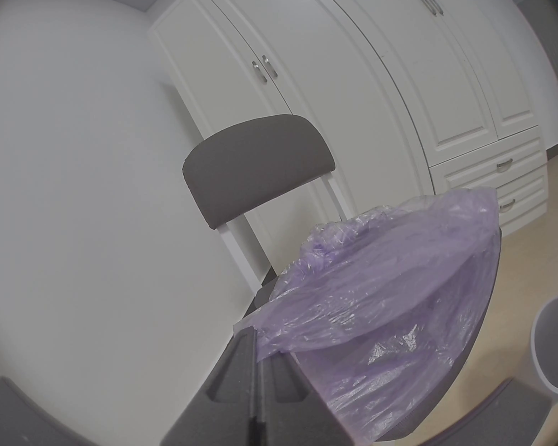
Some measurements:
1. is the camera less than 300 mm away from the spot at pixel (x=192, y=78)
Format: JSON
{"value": false}
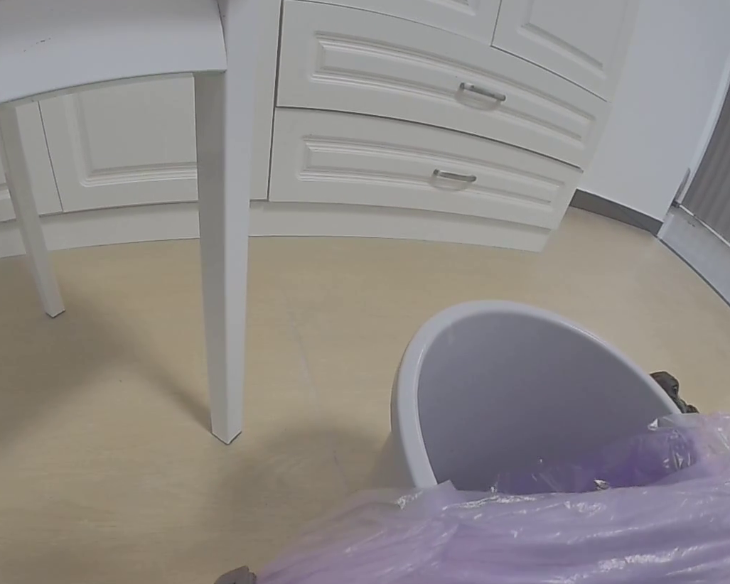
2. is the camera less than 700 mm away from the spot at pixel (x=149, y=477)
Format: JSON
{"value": true}
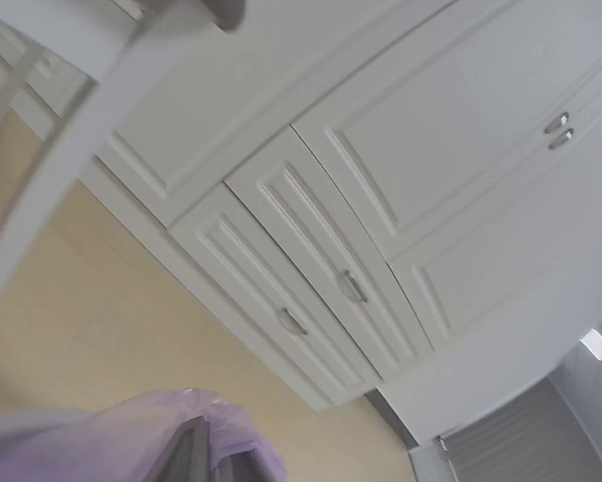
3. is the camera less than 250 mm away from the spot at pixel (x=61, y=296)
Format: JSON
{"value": false}
